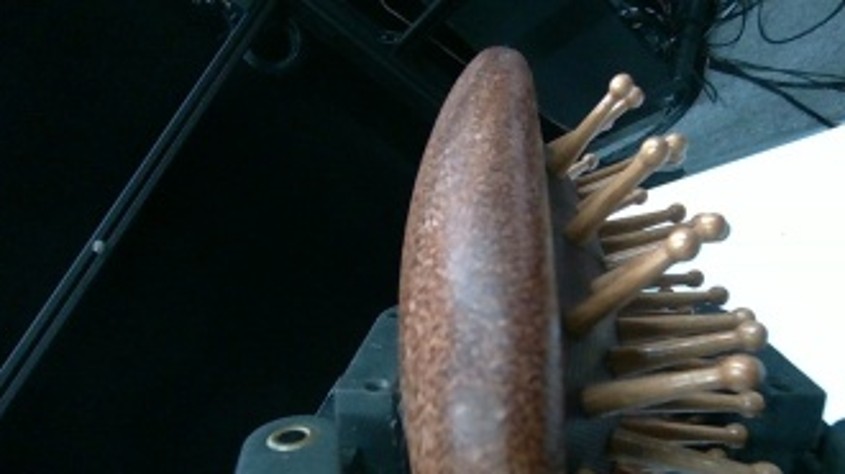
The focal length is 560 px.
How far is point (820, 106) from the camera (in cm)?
125.8
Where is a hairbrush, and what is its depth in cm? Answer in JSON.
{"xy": [487, 357], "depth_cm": 5.8}
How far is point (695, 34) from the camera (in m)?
1.606
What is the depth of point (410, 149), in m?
1.538
